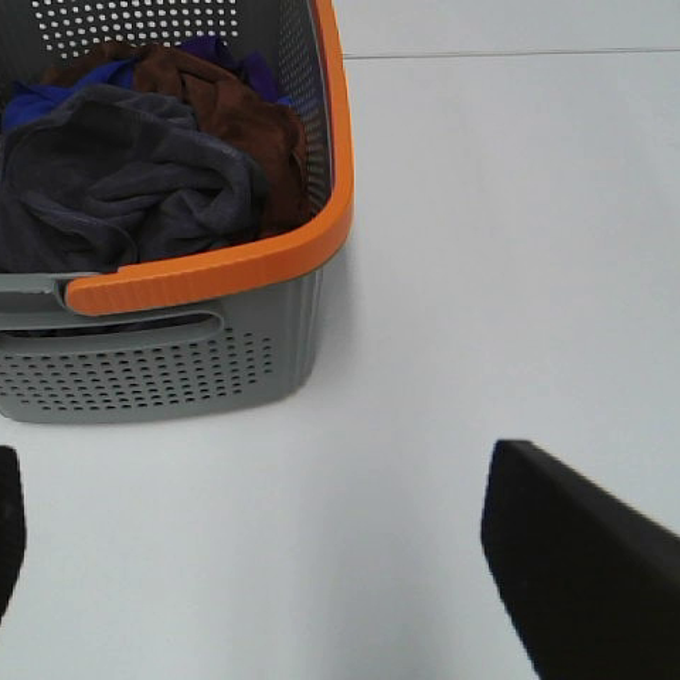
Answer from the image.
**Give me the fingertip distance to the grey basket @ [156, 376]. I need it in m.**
0.284

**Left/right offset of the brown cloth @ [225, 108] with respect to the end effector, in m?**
left 0.013

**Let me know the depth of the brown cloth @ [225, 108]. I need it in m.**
0.517

